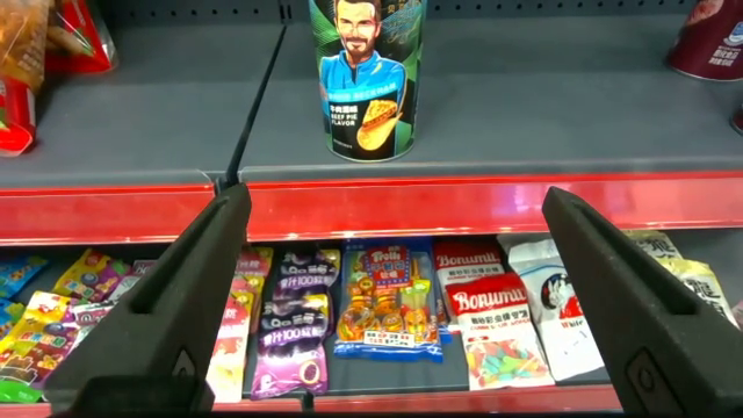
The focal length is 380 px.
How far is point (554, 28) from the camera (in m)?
0.437
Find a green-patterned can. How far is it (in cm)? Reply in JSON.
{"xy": [367, 30], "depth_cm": 18.9}
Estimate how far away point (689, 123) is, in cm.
29.0
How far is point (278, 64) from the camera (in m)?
0.348
